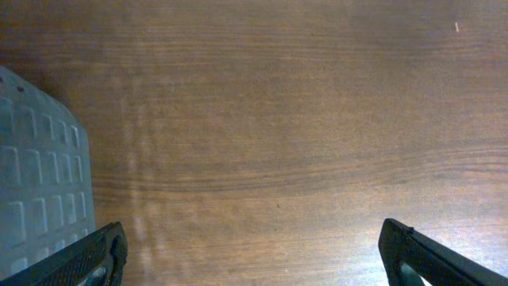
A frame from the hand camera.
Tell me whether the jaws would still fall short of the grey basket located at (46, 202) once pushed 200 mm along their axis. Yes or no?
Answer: No
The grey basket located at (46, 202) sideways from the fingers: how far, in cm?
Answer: Probably 17.4 cm left.
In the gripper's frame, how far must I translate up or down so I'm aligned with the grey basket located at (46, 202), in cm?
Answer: Shift 6.6 cm down.
